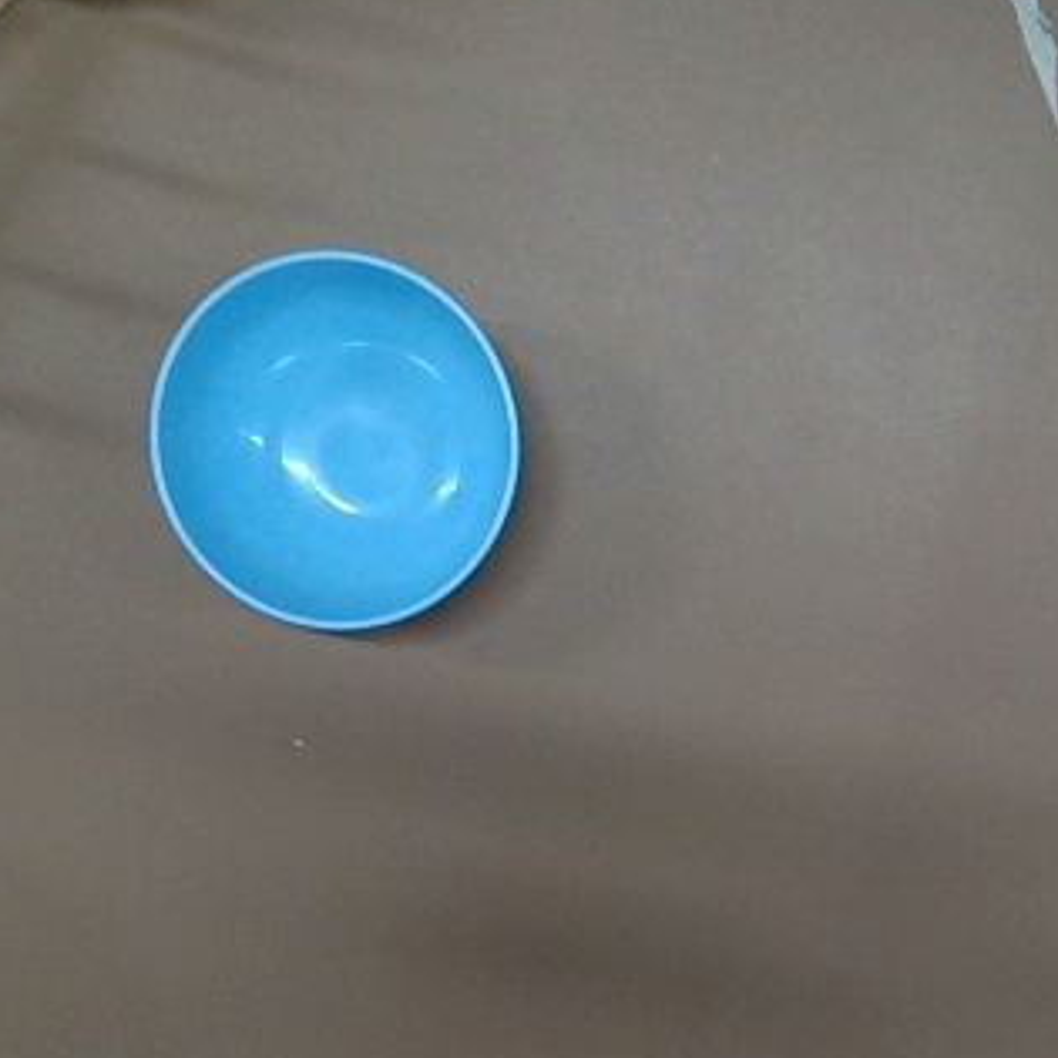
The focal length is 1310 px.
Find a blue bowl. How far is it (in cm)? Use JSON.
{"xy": [334, 441], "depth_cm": 50.7}
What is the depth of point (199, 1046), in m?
0.56
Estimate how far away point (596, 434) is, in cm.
51.5
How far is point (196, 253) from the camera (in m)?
0.51
